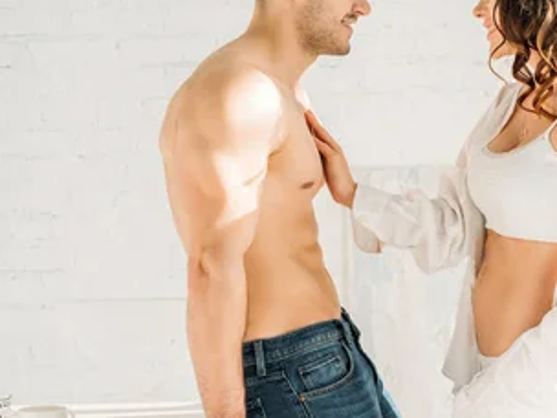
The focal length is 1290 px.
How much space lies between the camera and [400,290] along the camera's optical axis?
3.77m

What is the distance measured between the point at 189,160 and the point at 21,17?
175cm

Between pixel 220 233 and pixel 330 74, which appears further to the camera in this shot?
pixel 330 74

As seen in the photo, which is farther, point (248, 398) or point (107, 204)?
point (107, 204)

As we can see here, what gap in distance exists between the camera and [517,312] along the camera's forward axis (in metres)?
2.44

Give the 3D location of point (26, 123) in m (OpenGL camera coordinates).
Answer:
(-0.75, 0.25, -3.86)

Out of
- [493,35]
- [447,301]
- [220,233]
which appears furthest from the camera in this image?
[447,301]

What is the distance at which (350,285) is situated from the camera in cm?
379

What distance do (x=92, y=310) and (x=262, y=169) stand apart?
5.56 feet

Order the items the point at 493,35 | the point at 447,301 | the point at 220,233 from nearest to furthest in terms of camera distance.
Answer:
the point at 220,233
the point at 493,35
the point at 447,301

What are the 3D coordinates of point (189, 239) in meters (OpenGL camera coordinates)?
(-0.16, -0.05, -2.29)

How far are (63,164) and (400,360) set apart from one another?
1153 mm

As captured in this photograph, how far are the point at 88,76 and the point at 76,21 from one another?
6.6 inches

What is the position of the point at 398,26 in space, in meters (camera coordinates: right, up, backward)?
(0.35, 0.54, -3.81)

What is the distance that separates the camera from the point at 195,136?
227 cm

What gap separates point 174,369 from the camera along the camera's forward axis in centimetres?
391

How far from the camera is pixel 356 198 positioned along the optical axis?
282 centimetres

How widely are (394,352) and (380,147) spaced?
0.60 metres

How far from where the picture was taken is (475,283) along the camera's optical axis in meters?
2.59

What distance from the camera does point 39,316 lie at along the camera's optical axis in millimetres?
3894

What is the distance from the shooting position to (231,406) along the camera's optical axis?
222 centimetres

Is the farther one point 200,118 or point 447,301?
point 447,301

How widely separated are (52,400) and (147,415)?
145cm
